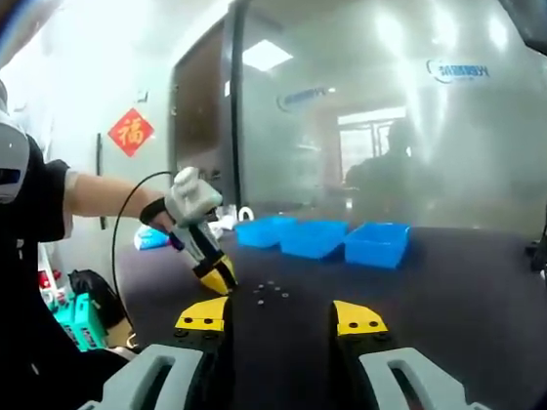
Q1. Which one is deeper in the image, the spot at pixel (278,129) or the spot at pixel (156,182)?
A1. The spot at pixel (156,182)

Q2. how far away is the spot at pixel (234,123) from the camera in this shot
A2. Roughly 102.9 centimetres

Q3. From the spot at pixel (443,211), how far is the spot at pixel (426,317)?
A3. Roughly 49.3 centimetres

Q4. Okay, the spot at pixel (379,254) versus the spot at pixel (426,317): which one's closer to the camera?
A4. The spot at pixel (426,317)

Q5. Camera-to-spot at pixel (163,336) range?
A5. Roughly 19.0 centimetres

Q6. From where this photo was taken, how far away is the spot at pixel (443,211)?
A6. Roughly 49.2 centimetres

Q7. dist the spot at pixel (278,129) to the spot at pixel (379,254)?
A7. Roughly 70.8 centimetres

